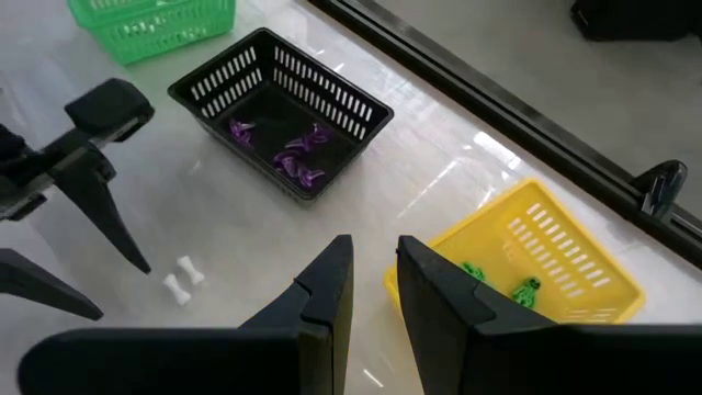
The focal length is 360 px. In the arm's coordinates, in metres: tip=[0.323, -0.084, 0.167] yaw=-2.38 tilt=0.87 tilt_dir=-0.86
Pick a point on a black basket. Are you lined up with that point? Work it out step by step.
Black basket: pixel (264, 87)
Where the gripper would land, going straight down: (349, 333)
Offset right in the image ≈ -0.088 m
Offset up in the image ≈ 0.231 m
Image right, in the arm's axes = (cos(yaw), sin(yaw)) = (cos(-2.38), sin(-2.38)) = (-0.724, -0.690)
Image up, in the arm's axes = (-sin(yaw), cos(yaw)) = (0.690, -0.724)
Move = offset right × image right + offset up × image up = -0.088 × (-0.724, -0.690) + 0.231 × (0.690, -0.724) = (0.223, -0.107) m
Target = tip + move = (0.323, -0.084) + (0.223, -0.107) = (0.546, -0.191) m
Distance to move = √(0.223² + (-0.107)²) = 0.247 m
Lined up (within 0.02 m)? 0.247 ≥ 0.02, so no
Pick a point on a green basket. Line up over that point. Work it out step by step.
Green basket: pixel (139, 27)
Where the gripper would land, going straight down: (349, 333)
Offset right in the image ≈ -0.203 m
Offset up in the image ≈ 0.263 m
Image right, in the arm's axes = (cos(yaw), sin(yaw)) = (cos(-2.38), sin(-2.38)) = (-0.724, -0.690)
Image up, in the arm's axes = (-sin(yaw), cos(yaw)) = (0.690, -0.724)
Move = offset right × image right + offset up × image up = -0.203 × (-0.724, -0.690) + 0.263 × (0.690, -0.724) = (0.328, -0.050) m
Target = tip + move = (0.323, -0.084) + (0.328, -0.050) = (0.651, -0.134) m
Distance to move = √(0.328² + (-0.050)²) = 0.332 m
Lined up before the move (within 0.02 m)? 0.332 ≥ 0.02, so no
